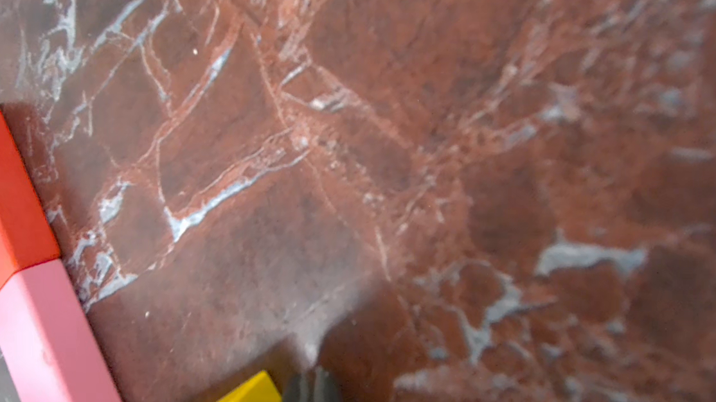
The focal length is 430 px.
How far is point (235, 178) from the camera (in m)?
0.10
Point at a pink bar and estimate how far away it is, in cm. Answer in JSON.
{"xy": [59, 370], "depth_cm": 13.0}
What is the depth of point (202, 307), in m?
0.12
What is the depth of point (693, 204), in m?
0.06
